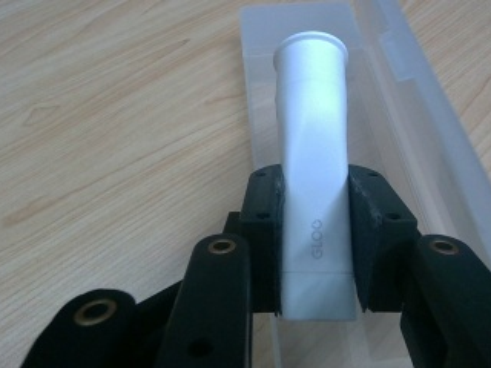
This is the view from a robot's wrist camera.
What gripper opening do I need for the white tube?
My estimate is 19mm.
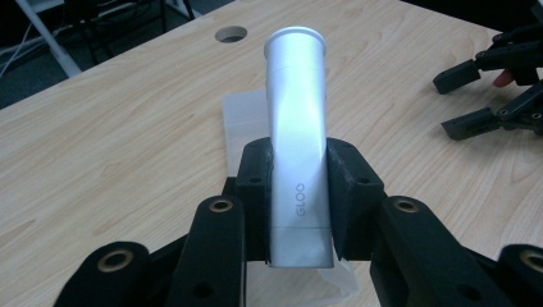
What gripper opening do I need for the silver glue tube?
My estimate is 19mm.
